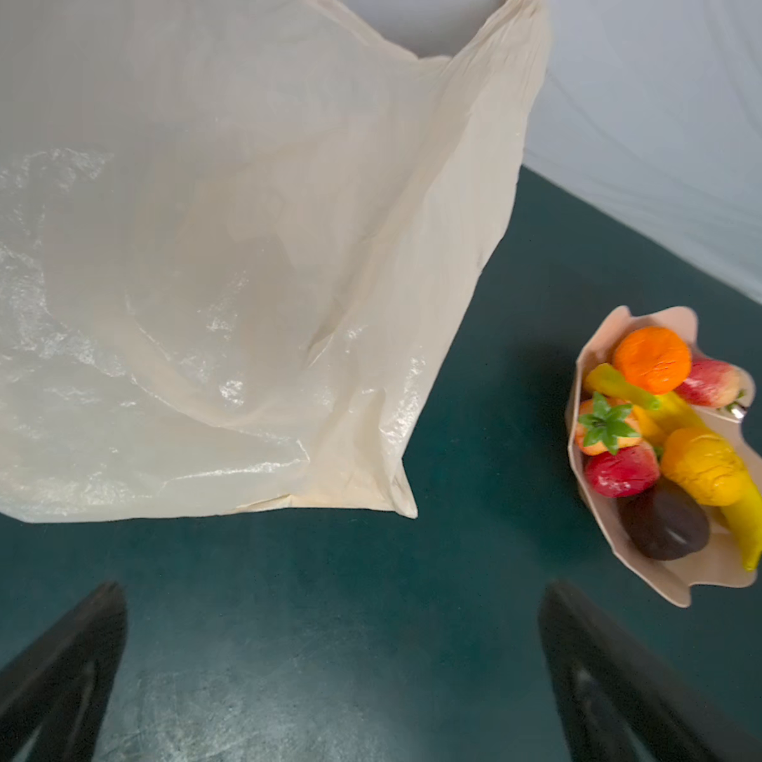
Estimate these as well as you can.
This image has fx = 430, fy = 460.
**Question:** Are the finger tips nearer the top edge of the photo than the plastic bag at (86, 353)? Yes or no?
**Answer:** No

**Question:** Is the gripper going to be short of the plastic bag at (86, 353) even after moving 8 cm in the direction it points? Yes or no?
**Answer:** Yes

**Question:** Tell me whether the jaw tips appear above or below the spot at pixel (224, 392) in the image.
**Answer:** Below

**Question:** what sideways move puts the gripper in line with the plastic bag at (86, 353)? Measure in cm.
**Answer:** Left 12.0 cm

